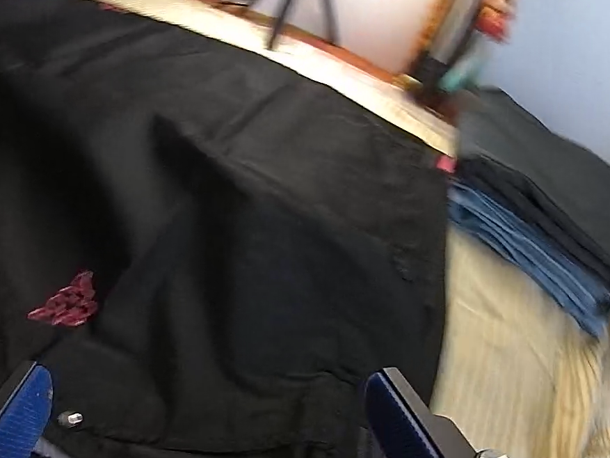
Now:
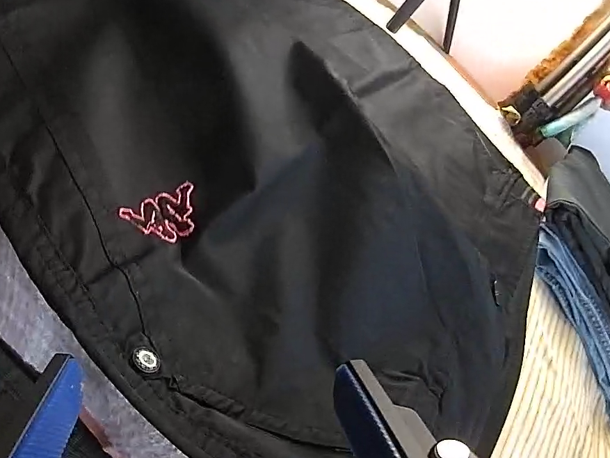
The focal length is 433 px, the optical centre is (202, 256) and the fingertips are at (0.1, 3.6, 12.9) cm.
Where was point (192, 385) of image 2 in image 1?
[111, 429]
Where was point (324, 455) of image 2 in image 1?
out of view
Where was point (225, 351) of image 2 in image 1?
[137, 396]
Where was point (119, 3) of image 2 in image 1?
[4, 127]
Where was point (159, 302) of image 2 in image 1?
[74, 374]
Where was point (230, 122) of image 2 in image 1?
[106, 209]
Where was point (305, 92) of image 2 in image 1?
[168, 159]
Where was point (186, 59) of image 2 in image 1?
[62, 166]
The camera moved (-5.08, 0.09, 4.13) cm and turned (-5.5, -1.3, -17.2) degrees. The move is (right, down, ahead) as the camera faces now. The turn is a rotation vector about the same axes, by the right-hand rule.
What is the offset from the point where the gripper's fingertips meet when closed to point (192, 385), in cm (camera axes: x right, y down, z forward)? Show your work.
Match in image 1: (111, 429)
Lens distortion: too large to triangulate
Depth ≈ 13.9 cm
Right of the camera ≈ -0.3 cm
Down from the camera ≈ 4.3 cm
From the fingertips = (right, down, depth) - fingertips = (-0.3, 4.3, 13.9) - (0.1, 3.6, 12.9) = (-0.4, 0.7, 1.0) cm
Between the fingers? maybe
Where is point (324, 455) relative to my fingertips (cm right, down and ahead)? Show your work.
Match in image 1: out of view, so can't triangulate
Depth ≈ 13.8 cm
Right of the camera ≈ 4.4 cm
Down from the camera ≈ 7.1 cm
From the fingertips = (right, down, depth) - fingertips = (4.4, 7.1, 13.8) - (0.1, 3.6, 12.9) = (4.3, 3.5, 0.9) cm
Between the fingers? no
